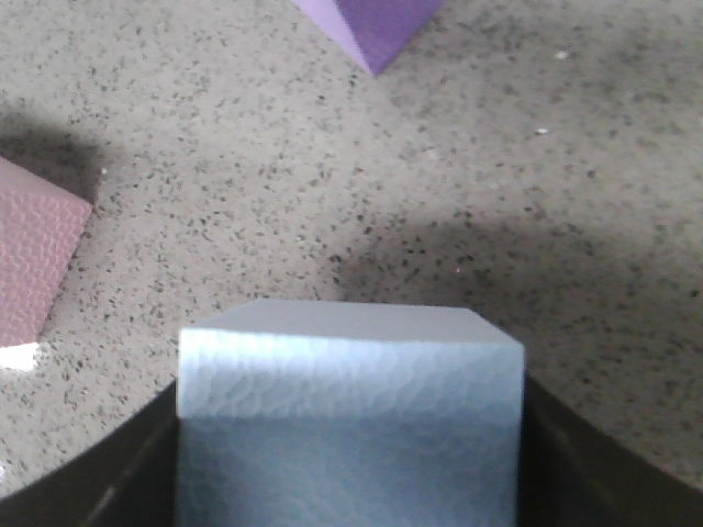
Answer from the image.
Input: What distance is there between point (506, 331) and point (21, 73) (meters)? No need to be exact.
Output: ~0.21 m.
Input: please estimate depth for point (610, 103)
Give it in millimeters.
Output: ~170 mm.
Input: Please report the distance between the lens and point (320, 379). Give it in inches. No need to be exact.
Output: ~4 in.
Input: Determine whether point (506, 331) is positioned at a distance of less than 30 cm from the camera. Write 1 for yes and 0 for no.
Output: 1
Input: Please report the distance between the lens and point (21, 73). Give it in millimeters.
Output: ~218 mm.
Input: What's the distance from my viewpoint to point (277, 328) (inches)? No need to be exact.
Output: ~4 in.
